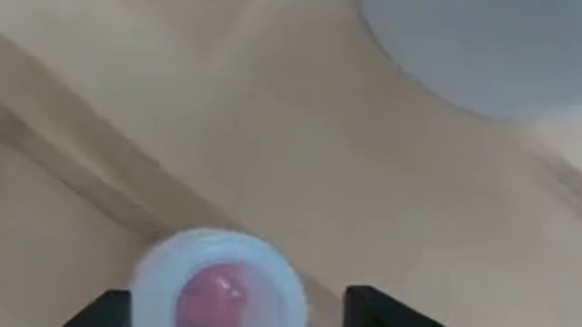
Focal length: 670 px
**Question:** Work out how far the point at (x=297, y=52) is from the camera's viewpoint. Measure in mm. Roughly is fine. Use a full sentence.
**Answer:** In camera coordinates, the point at (x=297, y=52) has a depth of 199 millimeters.

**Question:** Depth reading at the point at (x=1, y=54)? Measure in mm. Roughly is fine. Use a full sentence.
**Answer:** The point at (x=1, y=54) appears at a camera distance of 178 millimeters.

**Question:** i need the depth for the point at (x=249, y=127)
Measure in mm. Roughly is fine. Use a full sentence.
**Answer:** The distance between the lens and the point at (x=249, y=127) is 193 millimeters.

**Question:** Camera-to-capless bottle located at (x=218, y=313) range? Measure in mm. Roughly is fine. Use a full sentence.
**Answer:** The capless bottle located at (x=218, y=313) is at a depth of 135 millimeters.

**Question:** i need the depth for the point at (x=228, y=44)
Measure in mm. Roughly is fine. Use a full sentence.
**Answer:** The point at (x=228, y=44) has a depth from the camera of 195 millimeters.

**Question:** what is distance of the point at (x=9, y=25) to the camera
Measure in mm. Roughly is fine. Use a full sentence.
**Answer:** The point at (x=9, y=25) has a depth from the camera of 179 millimeters.

